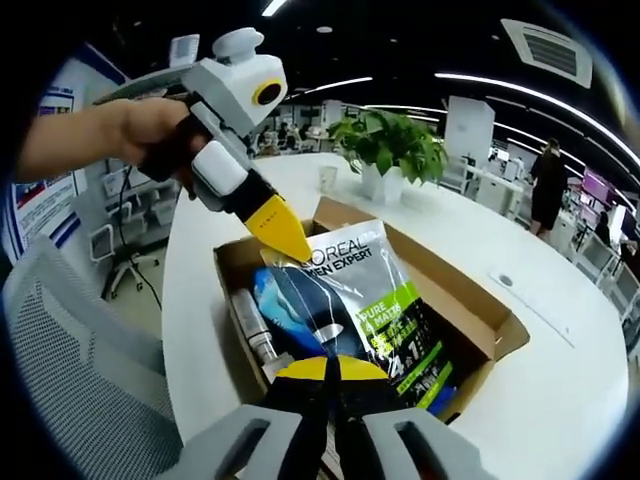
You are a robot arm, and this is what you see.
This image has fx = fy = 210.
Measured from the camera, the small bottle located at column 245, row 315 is 0.232 meters away.
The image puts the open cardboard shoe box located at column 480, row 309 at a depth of 0.250 meters.
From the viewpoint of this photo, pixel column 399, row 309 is 0.156 meters away.
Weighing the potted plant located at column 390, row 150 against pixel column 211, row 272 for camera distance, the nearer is pixel column 211, row 272.
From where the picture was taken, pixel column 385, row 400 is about 0.061 meters away.
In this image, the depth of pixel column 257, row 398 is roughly 0.175 meters.
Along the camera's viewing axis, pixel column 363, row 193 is 0.699 meters out.
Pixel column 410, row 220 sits 0.557 meters from the camera.
